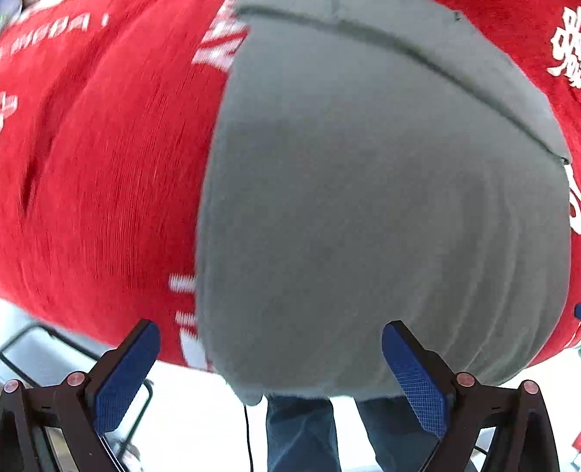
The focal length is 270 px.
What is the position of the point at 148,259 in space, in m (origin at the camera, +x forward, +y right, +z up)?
(0.159, -0.093, -0.015)

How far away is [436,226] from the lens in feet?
0.51

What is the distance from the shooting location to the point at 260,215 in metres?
0.15

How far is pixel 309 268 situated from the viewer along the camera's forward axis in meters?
0.15

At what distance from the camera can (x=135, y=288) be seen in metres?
0.16

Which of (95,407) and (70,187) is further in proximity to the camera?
(70,187)

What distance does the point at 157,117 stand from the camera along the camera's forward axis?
0.16 meters

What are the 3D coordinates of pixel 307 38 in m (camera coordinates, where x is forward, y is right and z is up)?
(0.167, 0.016, 0.153)

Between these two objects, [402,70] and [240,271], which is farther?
[402,70]

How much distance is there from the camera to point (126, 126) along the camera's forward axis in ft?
0.53

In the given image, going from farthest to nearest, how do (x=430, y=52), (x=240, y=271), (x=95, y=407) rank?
1. (x=430, y=52)
2. (x=240, y=271)
3. (x=95, y=407)

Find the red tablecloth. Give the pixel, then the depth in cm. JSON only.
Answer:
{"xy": [73, 157], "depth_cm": 16.0}

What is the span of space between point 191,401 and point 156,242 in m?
0.85

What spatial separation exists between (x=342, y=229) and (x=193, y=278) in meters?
0.09

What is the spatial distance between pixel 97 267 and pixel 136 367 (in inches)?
4.72

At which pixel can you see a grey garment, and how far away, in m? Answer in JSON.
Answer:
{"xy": [381, 209], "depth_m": 0.153}

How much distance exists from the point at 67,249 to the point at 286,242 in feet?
0.56

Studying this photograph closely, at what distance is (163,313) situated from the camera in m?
0.17

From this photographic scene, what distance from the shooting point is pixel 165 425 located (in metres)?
0.72
